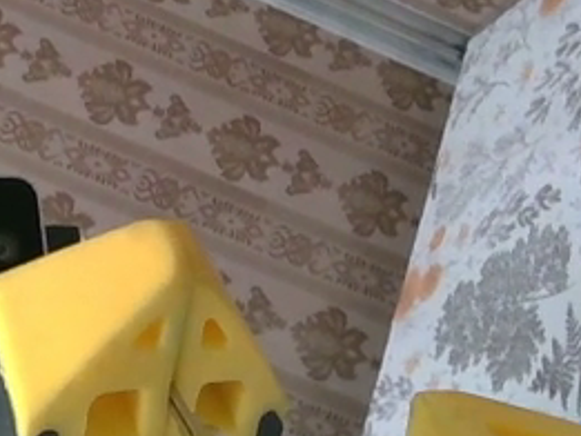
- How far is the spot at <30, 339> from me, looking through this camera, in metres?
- About 0.146 metres from the camera.
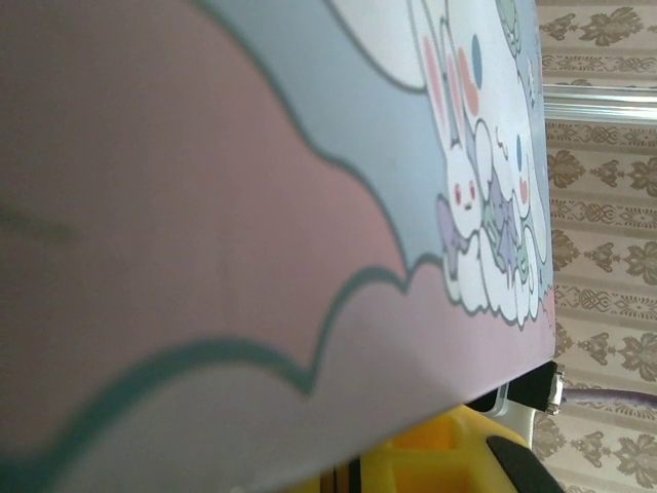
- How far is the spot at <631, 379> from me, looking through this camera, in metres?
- About 0.575 metres from the camera.
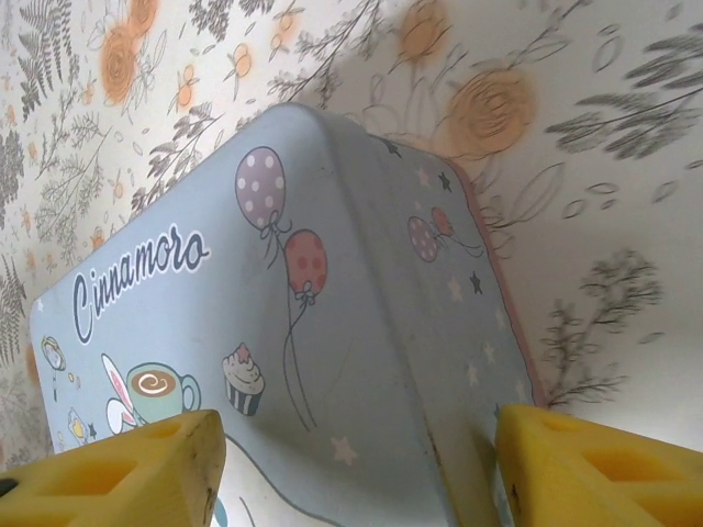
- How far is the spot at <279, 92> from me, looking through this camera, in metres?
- About 0.186 metres from the camera.
